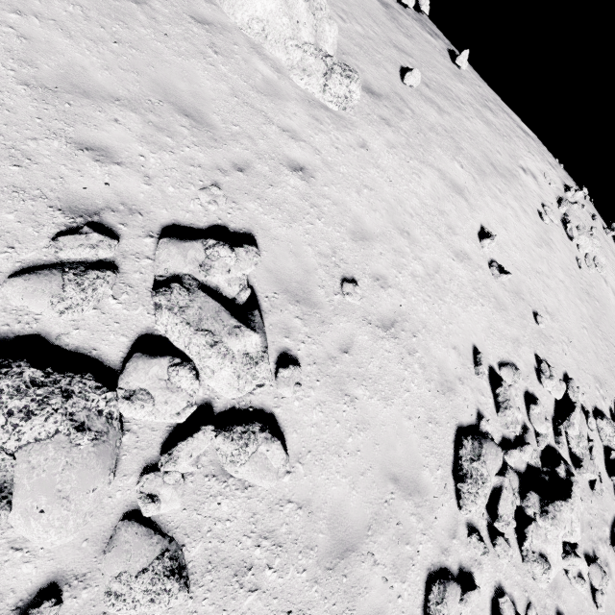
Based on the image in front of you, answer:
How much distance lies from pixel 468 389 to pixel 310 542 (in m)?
5.39

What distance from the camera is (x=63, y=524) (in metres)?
3.07

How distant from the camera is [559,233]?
1548cm

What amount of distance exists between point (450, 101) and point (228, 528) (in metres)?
16.6

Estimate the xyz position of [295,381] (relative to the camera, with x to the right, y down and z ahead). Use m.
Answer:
(-0.20, 1.23, 5.06)

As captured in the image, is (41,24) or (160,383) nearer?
(160,383)

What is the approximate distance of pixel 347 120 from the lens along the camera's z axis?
888cm

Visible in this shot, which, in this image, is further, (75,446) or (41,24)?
(41,24)

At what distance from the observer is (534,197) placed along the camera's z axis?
49.6 ft

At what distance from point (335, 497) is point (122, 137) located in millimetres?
6768

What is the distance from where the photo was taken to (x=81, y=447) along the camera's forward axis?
3.29 metres

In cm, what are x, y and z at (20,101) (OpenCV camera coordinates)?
(-410, -295, 439)

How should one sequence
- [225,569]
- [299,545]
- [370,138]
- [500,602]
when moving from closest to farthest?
[225,569], [299,545], [500,602], [370,138]

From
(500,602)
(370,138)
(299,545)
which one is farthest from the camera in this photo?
(370,138)

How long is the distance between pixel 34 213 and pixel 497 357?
421 inches

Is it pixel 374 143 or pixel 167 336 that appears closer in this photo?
pixel 167 336

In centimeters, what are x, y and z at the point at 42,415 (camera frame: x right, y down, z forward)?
(-274, 112, 319)

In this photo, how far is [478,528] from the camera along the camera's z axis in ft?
21.1

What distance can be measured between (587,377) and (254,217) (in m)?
14.2

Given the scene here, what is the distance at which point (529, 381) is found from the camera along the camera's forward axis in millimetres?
9555

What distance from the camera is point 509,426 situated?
7.93 meters

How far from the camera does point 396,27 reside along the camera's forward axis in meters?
13.1

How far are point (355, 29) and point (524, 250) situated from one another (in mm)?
10588
